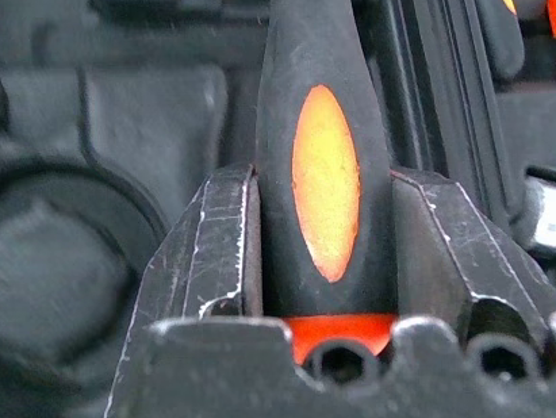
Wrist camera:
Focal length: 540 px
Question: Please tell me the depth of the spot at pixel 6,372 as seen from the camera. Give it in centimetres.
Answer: Looks like 11.6 centimetres.

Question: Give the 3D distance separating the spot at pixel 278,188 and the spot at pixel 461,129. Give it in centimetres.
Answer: 8.0 centimetres

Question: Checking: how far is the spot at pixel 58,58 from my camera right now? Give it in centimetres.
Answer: 13.6 centimetres.

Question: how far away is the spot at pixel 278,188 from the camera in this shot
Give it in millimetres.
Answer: It's 85 millimetres away.

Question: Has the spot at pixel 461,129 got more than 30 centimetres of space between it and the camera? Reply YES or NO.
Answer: NO

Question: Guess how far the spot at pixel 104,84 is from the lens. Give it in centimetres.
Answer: I'd estimate 12.9 centimetres.

